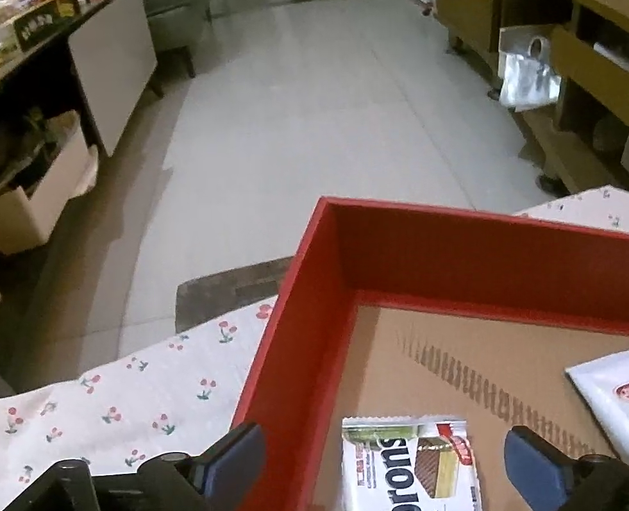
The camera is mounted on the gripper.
How far from the camera would you say the red box at 516,256 is? The distance from the camera to the red box at 516,256 comes out to 24 cm.
the white-and-green wafer packet at 413,487 further than 30 cm from cam
Return a boolean. false
Depth of the low cabinet at 111,61 from the viewer? The low cabinet at 111,61 has a depth from the camera of 93 cm.
Which is closer to the camera if you compare the cherry-print cloth at 132,402 and the spot at pixel 279,328? Comparing the cherry-print cloth at 132,402 with the spot at pixel 279,328, the nearer to the camera is the spot at pixel 279,328.
Is the spot at pixel 540,429 at a shallower depth than the spot at pixel 477,97? Return a boolean. true
How far from the camera would you say the spot at pixel 67,183 is? The range from the camera to the spot at pixel 67,183 is 73 cm.
Report the depth value at the spot at pixel 326,24. From where the picture was taken, the spot at pixel 326,24 is about 175 cm away.
What's the depth to the spot at pixel 170,3? The spot at pixel 170,3 sits 126 cm from the camera.
